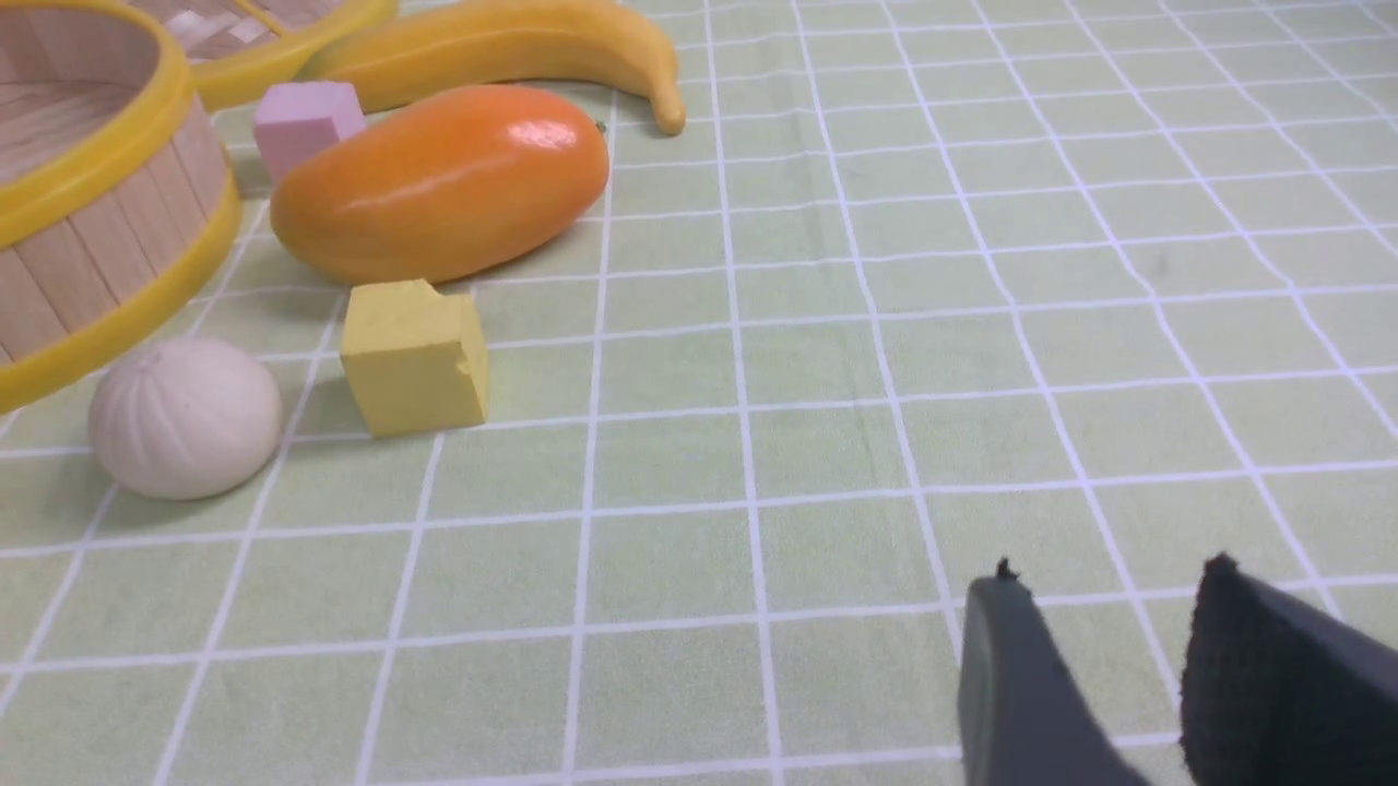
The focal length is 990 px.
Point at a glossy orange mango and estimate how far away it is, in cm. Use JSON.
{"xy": [463, 181], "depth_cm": 35.0}
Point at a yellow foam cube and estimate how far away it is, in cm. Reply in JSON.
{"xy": [415, 361], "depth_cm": 29.7}
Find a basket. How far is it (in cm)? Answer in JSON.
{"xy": [118, 192], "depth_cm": 33.7}
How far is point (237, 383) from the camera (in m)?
0.292
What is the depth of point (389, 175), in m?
0.348
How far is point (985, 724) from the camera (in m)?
0.087
